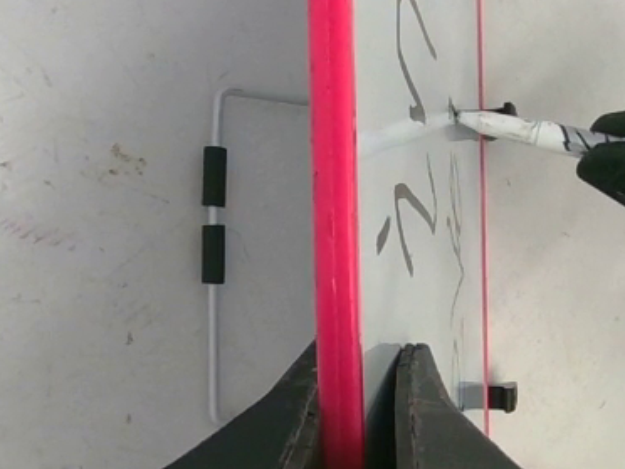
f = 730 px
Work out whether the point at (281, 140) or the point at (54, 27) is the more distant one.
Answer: The point at (281, 140)
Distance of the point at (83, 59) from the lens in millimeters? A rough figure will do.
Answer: Approx. 311 millimetres
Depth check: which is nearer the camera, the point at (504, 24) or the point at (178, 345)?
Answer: The point at (178, 345)
